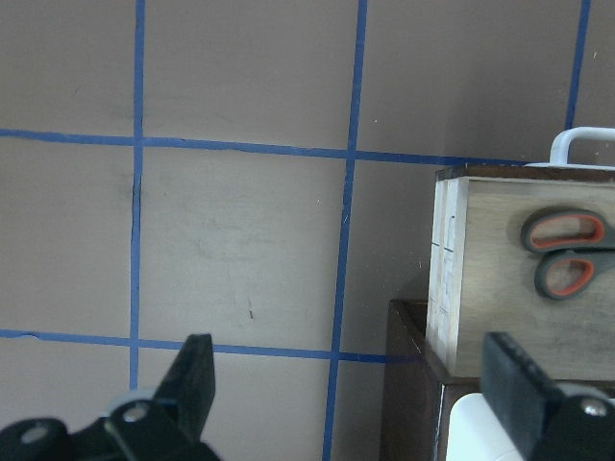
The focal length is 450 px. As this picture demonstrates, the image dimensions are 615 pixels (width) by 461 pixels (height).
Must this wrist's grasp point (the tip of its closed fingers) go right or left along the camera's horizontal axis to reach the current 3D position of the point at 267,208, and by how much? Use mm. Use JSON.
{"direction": "left", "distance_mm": 66}

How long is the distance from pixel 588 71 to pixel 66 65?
0.58 metres

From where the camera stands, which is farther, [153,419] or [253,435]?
[253,435]

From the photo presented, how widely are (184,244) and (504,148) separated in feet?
1.25

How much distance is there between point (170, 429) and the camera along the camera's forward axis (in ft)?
0.30

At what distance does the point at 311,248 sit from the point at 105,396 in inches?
12.20

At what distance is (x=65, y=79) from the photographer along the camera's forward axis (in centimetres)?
49.7

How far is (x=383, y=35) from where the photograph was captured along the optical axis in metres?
0.49

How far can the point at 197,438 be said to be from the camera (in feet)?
0.40

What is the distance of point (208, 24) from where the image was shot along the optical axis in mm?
489

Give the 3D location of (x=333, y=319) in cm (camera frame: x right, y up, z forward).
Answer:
(2.2, -10.6, 53.1)

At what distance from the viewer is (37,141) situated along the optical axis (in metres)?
0.51

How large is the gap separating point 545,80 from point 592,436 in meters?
0.50

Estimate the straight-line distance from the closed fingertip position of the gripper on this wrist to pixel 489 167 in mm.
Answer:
214

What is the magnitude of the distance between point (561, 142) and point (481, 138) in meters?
0.16

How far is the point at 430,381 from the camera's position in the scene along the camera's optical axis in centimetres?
34.2

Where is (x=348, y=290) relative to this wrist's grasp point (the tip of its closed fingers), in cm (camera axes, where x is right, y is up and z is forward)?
(2.7, -3.3, 36.7)

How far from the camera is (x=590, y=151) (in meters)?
0.51

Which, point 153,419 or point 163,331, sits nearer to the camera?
point 153,419

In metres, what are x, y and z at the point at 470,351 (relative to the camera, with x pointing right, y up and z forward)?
(0.138, -0.109, 0.399)

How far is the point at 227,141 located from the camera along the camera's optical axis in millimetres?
505

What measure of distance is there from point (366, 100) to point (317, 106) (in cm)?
5.5

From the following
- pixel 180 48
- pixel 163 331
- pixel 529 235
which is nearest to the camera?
pixel 529 235

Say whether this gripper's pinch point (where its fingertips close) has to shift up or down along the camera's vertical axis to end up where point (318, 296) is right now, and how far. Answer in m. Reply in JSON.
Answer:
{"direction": "down", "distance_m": 0.040}

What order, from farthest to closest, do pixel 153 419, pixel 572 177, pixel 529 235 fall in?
pixel 529 235, pixel 572 177, pixel 153 419

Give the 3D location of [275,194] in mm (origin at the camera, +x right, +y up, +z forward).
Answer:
(-45, 40, 513)

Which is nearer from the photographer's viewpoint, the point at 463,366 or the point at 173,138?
the point at 463,366
